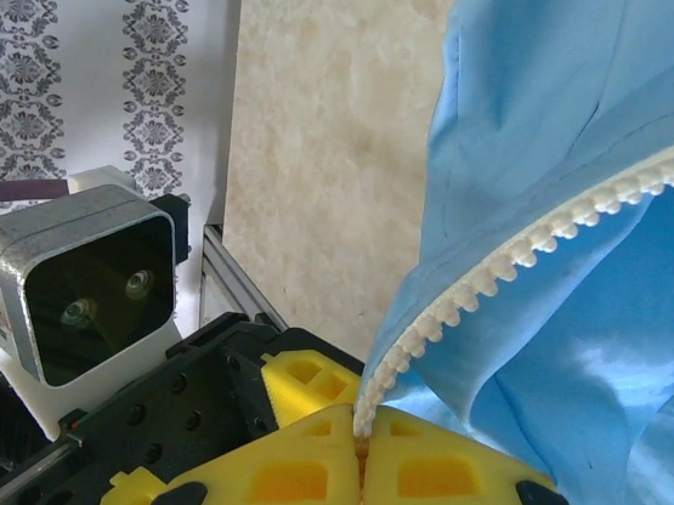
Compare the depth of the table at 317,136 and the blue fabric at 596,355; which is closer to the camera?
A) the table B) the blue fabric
B

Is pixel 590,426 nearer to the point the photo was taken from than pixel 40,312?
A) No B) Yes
A

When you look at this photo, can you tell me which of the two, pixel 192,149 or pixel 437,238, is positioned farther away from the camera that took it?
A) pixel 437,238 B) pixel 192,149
B

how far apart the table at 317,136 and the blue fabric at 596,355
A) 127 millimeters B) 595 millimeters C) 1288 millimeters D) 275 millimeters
D

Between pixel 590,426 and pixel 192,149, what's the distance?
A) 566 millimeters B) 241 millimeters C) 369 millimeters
A

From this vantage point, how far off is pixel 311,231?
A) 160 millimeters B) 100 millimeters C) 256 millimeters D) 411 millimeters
D

